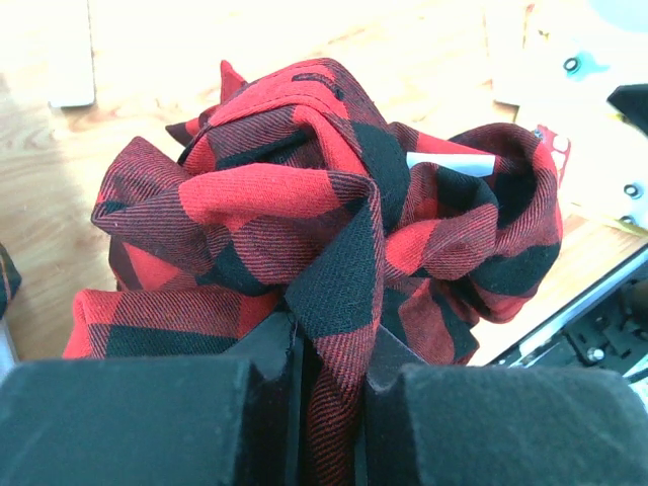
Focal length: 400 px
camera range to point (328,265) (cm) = 9
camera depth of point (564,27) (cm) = 51
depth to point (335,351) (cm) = 8
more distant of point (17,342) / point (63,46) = point (63,46)
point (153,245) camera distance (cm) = 10
